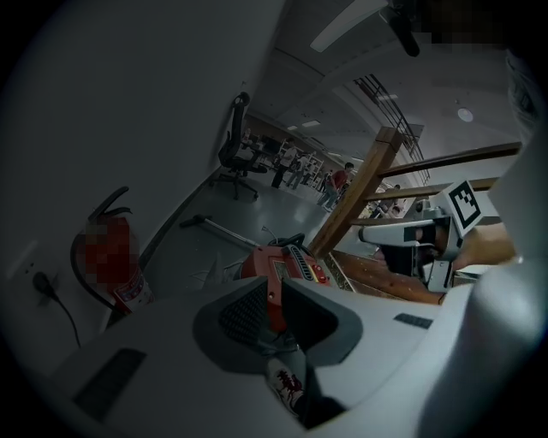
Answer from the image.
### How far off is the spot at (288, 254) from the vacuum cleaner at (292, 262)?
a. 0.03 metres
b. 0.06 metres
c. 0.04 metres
a. 0.03 metres

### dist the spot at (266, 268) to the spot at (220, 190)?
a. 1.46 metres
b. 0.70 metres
a. 1.46 metres

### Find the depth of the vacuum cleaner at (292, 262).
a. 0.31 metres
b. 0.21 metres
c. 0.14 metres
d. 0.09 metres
a. 0.31 metres

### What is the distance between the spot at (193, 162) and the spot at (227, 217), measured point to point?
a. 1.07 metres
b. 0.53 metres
b. 0.53 metres

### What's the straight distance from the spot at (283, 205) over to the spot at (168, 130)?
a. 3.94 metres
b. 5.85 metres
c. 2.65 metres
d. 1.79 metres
d. 1.79 metres

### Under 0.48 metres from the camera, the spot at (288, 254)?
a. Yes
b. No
a. Yes

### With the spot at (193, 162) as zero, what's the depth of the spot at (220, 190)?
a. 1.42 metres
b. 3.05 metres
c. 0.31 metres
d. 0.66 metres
d. 0.66 metres

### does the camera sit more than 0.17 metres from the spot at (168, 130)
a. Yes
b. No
a. Yes

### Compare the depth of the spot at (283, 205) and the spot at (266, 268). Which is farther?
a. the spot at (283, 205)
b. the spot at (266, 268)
a. the spot at (283, 205)

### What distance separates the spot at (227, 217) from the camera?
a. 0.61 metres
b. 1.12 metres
b. 1.12 metres

